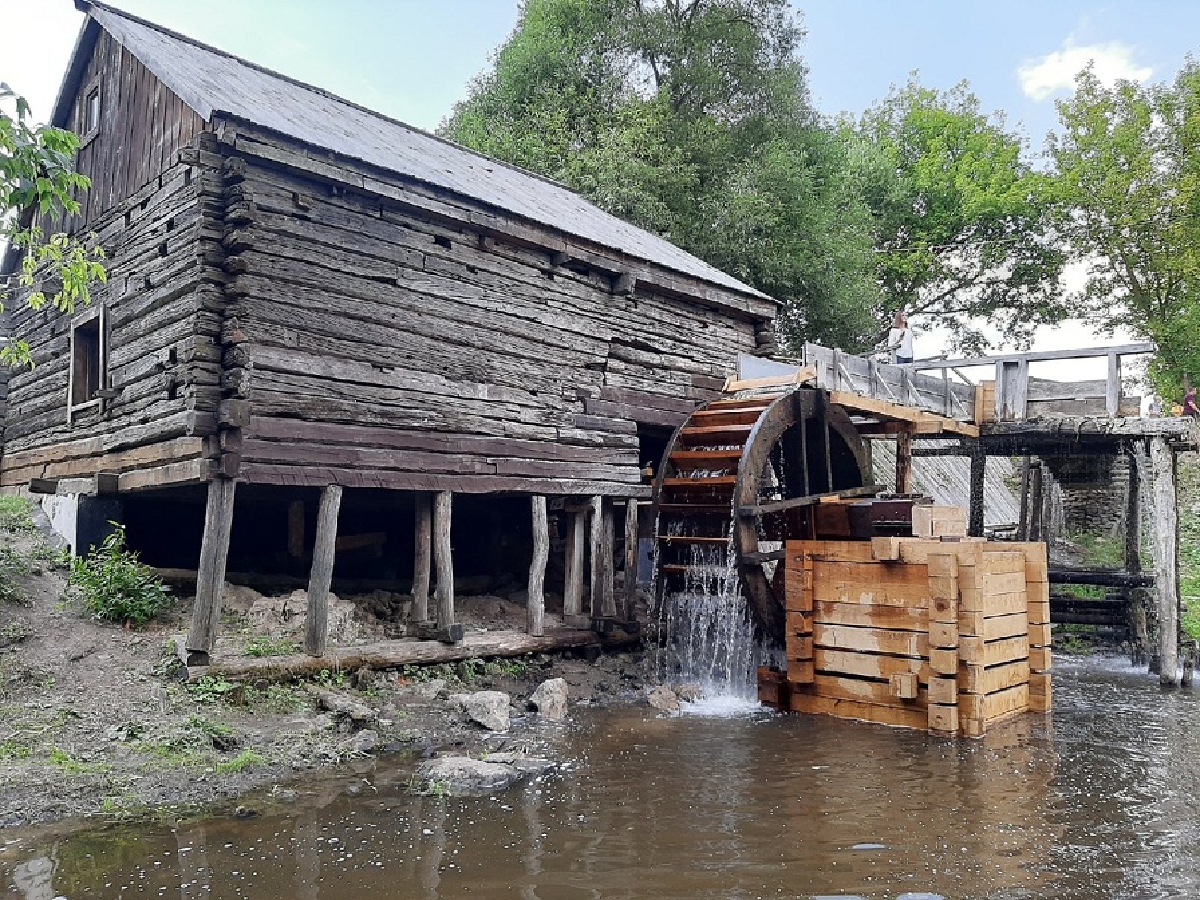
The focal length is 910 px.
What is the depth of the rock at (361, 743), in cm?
605.1
